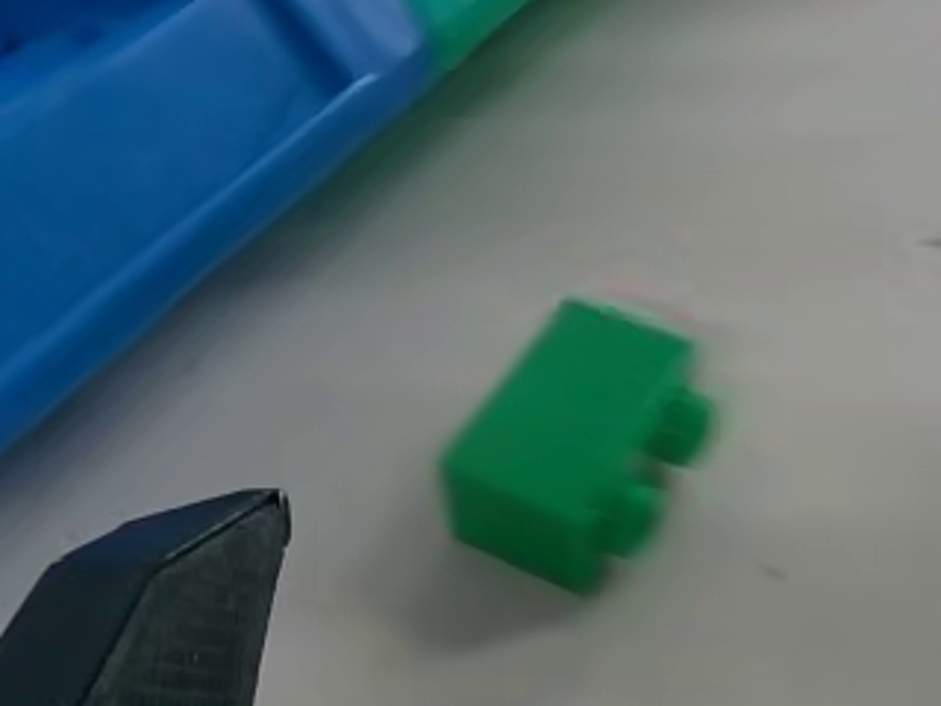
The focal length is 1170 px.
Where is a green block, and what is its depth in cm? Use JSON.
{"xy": [557, 463], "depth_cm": 13.3}
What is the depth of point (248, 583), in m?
0.091
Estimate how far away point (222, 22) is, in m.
0.144
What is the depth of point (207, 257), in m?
0.142
